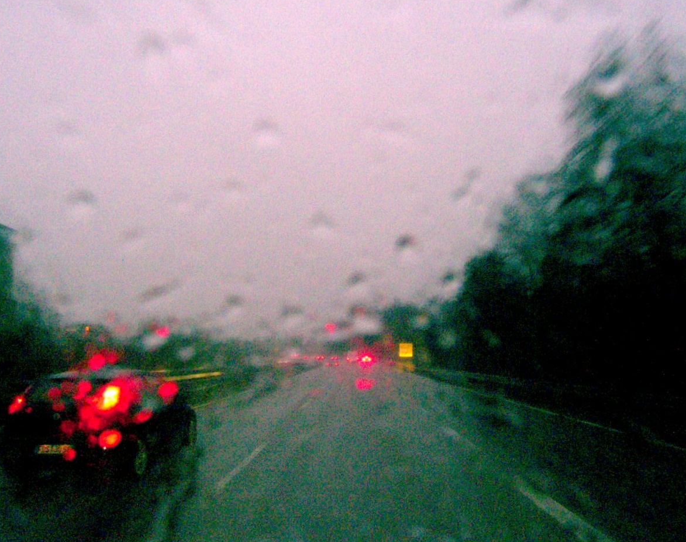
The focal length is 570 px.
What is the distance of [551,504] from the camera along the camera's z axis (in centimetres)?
565

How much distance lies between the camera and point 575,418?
13.9 metres

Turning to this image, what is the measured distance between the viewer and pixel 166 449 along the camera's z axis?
8181mm

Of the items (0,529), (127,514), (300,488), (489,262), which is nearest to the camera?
(0,529)

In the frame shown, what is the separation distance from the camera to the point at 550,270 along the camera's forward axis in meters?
25.2

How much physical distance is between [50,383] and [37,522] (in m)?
1.36

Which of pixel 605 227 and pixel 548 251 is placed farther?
pixel 548 251

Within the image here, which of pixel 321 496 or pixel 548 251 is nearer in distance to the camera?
pixel 321 496

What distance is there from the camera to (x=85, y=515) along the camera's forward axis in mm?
5324

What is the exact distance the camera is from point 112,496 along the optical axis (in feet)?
19.5

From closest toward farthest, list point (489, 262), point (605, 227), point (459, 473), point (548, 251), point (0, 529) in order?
point (0, 529) < point (459, 473) < point (605, 227) < point (548, 251) < point (489, 262)

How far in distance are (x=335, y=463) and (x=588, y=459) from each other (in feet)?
12.2

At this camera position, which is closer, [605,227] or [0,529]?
[0,529]

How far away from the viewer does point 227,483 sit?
6840 mm

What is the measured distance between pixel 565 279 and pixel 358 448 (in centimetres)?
1883

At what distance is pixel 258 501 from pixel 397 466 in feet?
8.45

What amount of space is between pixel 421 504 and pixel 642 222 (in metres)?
16.0

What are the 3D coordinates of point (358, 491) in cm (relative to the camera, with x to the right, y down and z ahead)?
(20, 251, 626)

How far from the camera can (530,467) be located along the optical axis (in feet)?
25.4

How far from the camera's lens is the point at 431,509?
5.62 metres

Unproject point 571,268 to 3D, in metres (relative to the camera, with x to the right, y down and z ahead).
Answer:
(9.87, -0.03, 24.54)

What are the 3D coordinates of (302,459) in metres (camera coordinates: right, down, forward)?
(-0.61, 2.88, 8.48)

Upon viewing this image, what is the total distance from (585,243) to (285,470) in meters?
19.1
